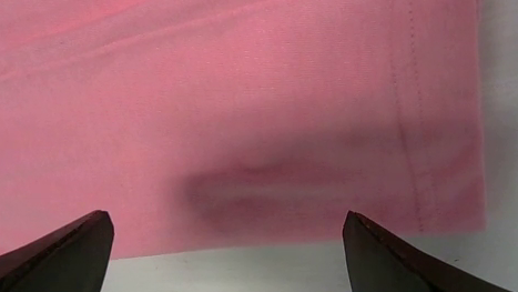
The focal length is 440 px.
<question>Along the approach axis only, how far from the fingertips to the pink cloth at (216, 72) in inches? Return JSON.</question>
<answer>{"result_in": 2.2}</answer>
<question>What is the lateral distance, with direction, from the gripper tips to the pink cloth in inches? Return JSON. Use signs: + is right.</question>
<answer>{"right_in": -0.2}</answer>
